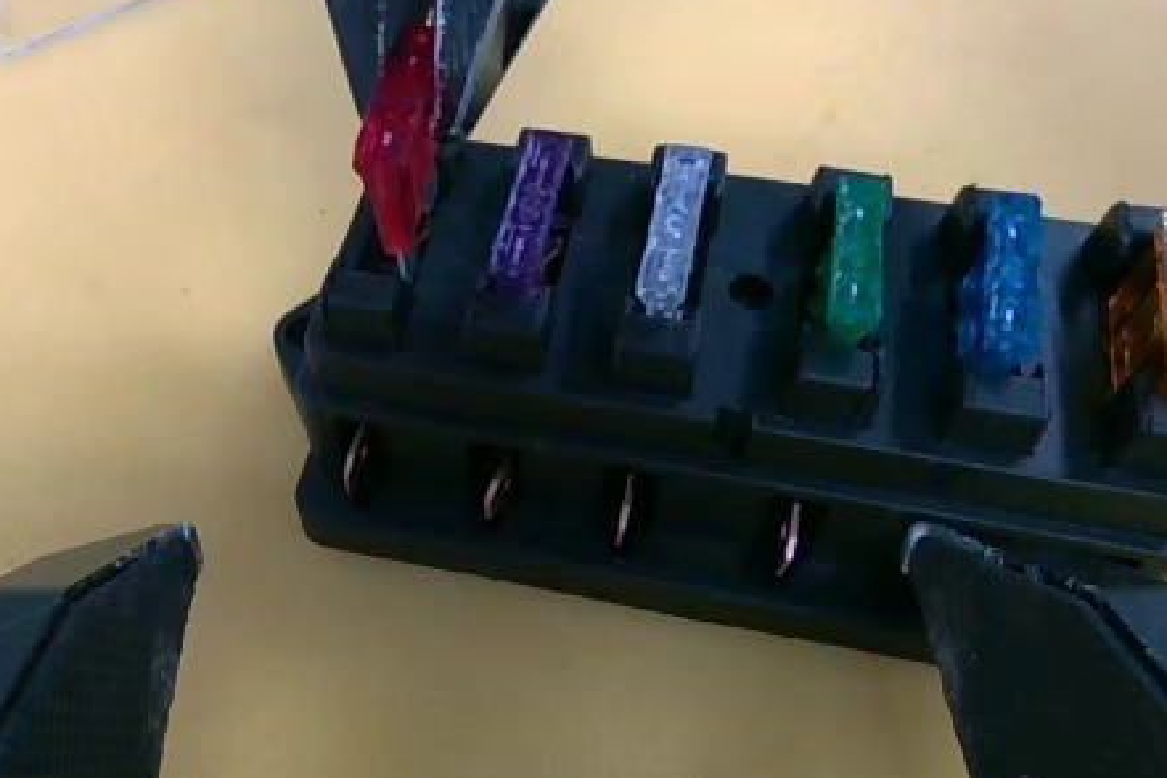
**Question:** If the robot turns its camera a little to the right, does the tiny red blade fuse at [398, 128] move toward the middle of the view?
**Answer:** No

**Question:** A person facing the same way as the camera: which side of the tiny red blade fuse at [398, 128] is the green fuse at [845, 308] on for them, right or left?
**Answer:** Right

**Question:** If you counted objects on each side of the photo's vertical midline, which side's count, left or right, would include the green fuse at [845, 308]?
**Answer:** Right

**Question:** Cropping in from just one edge, from which edge, bottom or top, would the green fuse at [845, 308] survive longer than the purple fuse at [551, 160]?
**Answer:** Top

